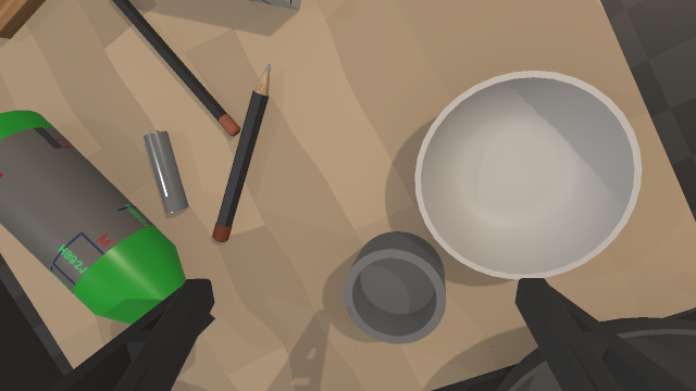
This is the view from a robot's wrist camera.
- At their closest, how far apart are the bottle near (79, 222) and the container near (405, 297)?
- ~0.09 m
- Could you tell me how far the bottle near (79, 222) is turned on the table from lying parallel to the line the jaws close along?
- ~44°
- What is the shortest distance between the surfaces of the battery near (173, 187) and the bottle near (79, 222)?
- ~0.01 m
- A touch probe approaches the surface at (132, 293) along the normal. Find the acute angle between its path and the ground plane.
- ~54°
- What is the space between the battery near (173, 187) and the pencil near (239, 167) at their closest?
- ~0.02 m
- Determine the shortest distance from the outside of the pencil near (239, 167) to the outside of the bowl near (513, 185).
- ~0.10 m
